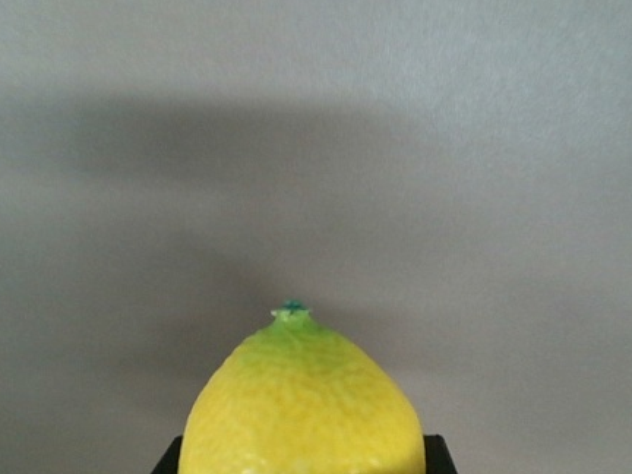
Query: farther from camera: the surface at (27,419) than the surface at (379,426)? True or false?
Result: True
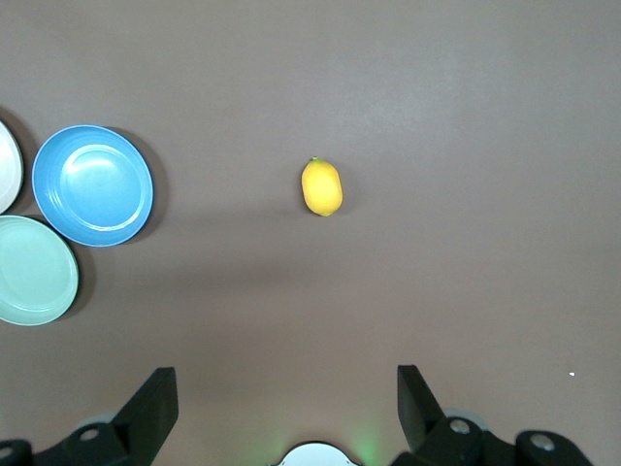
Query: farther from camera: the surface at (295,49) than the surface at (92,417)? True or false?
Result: False
